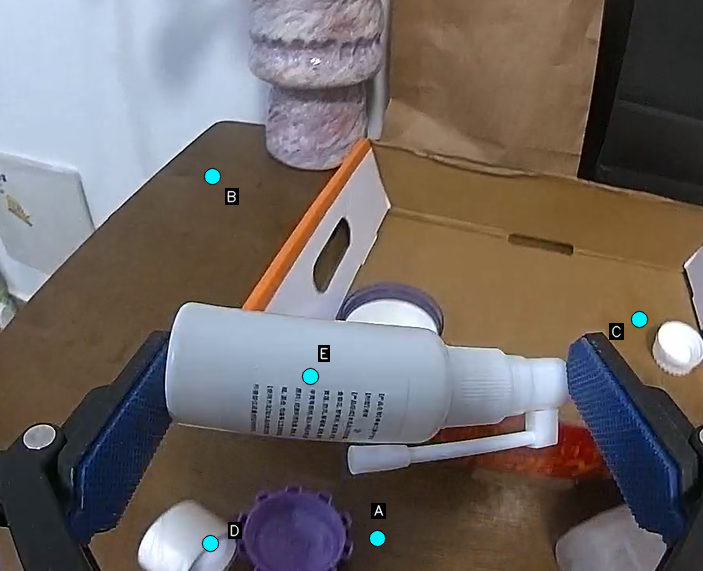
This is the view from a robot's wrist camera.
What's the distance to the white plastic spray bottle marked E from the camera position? 97mm
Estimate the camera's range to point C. 326mm
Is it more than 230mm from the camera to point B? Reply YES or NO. YES
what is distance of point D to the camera 180mm
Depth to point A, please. 222mm
